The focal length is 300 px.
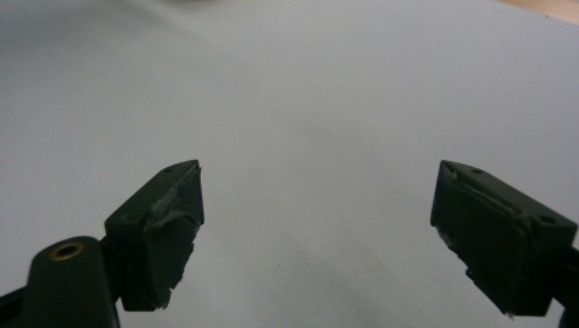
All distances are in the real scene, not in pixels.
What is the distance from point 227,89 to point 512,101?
0.225 m

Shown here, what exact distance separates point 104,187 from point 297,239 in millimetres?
130

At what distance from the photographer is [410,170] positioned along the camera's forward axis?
0.636ft

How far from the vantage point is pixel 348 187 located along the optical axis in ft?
0.614

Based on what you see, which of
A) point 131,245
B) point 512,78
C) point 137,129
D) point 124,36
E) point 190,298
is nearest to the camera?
point 131,245

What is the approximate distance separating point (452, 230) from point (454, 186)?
0.043 ft

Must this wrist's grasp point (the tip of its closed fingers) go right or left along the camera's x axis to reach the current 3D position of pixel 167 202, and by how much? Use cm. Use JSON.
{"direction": "left", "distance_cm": 4.0}

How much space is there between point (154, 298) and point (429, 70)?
0.262 meters

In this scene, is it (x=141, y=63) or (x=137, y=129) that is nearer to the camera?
(x=137, y=129)

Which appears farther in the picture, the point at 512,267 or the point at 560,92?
the point at 560,92

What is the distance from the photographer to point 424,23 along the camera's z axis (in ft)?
0.967

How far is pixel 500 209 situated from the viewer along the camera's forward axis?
0.069 metres

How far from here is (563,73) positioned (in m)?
0.246

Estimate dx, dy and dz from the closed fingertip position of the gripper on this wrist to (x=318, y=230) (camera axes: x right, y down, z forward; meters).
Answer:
(0.008, 0.032, 0.059)

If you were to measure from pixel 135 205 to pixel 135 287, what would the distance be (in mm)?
19

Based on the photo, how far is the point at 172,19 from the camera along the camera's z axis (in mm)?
309

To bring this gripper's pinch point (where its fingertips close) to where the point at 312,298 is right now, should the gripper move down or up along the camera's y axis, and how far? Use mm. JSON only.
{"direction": "down", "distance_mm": 62}

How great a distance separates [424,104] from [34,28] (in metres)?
0.386

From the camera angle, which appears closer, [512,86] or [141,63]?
[512,86]

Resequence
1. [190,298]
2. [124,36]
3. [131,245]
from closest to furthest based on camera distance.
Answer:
[131,245] < [190,298] < [124,36]

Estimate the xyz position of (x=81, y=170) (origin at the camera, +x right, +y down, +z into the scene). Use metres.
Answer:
(-0.141, 0.004, 0.201)

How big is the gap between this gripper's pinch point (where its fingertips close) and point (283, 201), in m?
0.074

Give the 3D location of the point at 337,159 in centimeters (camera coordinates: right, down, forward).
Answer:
(3.3, -0.3, 20.0)

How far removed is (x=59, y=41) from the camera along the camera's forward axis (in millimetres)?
290

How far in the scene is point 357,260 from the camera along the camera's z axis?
0.161 metres

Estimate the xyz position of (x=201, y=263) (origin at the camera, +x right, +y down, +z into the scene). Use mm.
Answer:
(-48, 55, 163)

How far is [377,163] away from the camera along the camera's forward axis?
198 millimetres
